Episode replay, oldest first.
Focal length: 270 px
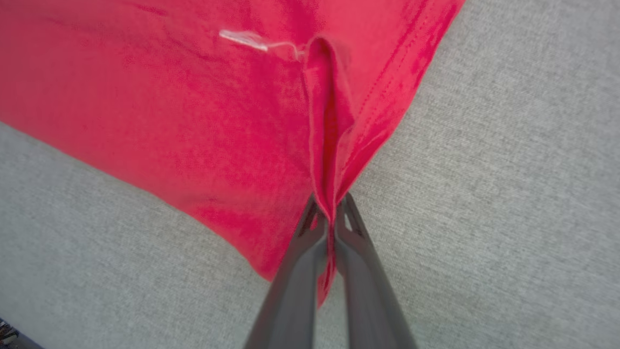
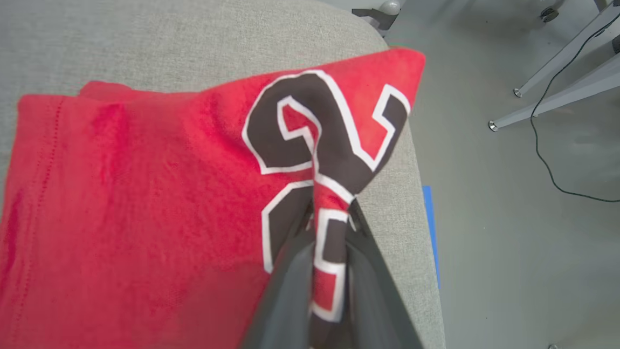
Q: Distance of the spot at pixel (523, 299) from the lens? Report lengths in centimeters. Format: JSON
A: {"result_cm": 84.9}
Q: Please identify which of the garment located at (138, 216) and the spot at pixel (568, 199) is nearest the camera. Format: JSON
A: {"result": "garment located at (138, 216)"}
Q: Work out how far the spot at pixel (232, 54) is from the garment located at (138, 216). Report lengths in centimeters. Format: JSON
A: {"result_cm": 15.8}
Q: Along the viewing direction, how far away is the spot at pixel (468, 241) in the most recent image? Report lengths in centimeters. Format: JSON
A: {"result_cm": 85.0}
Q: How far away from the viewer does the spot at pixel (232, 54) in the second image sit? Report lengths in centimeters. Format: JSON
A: {"result_cm": 23.4}
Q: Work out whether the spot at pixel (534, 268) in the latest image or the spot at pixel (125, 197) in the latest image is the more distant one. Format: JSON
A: {"result": "spot at pixel (534, 268) in the latest image"}
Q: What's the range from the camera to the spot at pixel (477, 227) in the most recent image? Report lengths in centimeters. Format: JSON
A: {"result_cm": 88.0}
